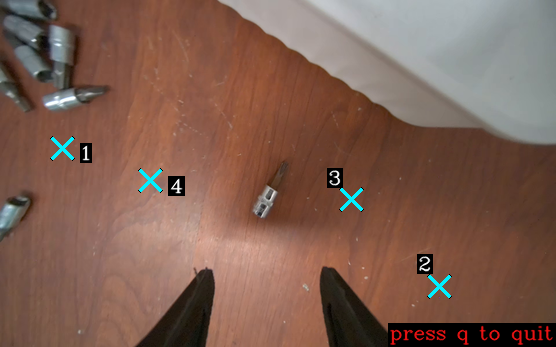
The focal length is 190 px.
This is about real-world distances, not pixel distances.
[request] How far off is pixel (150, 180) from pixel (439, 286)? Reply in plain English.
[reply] Approximately 234 millimetres.
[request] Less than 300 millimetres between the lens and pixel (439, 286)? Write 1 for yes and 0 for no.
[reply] 1
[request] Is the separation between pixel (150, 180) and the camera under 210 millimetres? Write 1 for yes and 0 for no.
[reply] 1
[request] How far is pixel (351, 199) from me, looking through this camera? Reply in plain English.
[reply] Pixel (351, 199) sits about 143 millimetres away.
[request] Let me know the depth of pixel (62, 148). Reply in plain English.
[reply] Approximately 129 millimetres.
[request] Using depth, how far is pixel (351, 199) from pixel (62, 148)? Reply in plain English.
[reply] About 202 millimetres.
